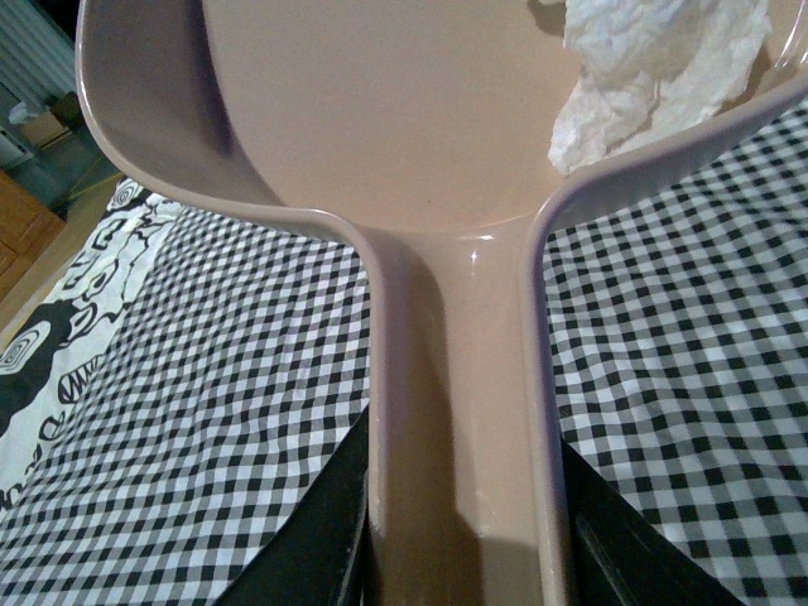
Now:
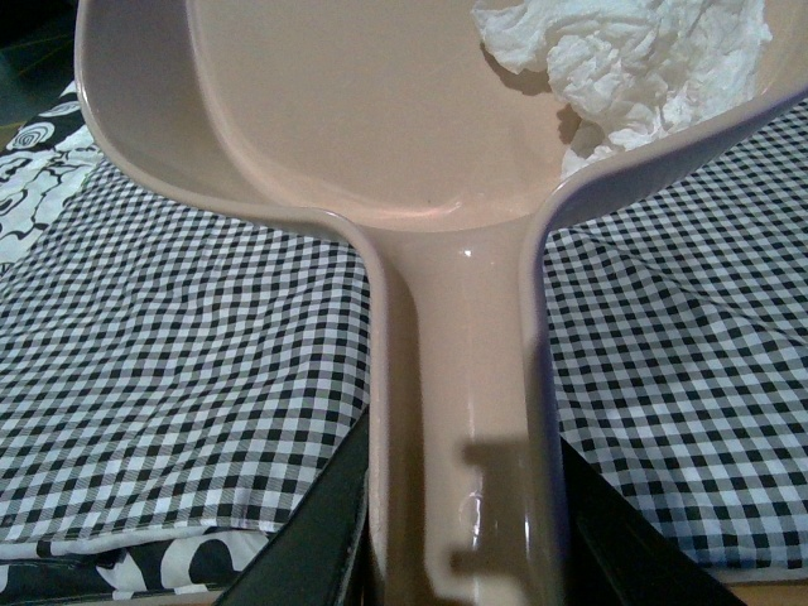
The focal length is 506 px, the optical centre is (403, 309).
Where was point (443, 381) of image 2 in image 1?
moved
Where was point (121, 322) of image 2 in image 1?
[190, 476]
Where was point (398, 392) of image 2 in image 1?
on the gripper
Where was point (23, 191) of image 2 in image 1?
[115, 261]
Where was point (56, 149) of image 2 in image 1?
[147, 204]
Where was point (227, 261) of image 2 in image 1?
[314, 372]
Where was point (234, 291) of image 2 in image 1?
[326, 424]
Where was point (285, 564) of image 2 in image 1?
on the gripper
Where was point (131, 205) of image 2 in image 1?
[201, 285]
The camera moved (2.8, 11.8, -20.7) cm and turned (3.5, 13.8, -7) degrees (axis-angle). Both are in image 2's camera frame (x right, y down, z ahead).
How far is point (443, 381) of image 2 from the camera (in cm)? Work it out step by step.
In image 1: it moved, so can't triangulate
Depth by eye: about 9.1 cm
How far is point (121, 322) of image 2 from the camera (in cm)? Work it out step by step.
In image 1: (190, 476)
Lens distortion: small
Corrected for the turn = (190, 476) rotated by (-3.5, -13.8, 7) degrees = (-6, 500)
Shift in y = 500 - 322 = 178 px
Pixels from centre = 500 - 309 = 191 px
Depth = (focal length * move down - pixels from centre * move ahead) / shift = (506 * 11.8 - 191 * (-20.7)) / 178 = (5970.8 - (-3953.7)) / 178 = 9924.5 / 178 = 55.8 cm
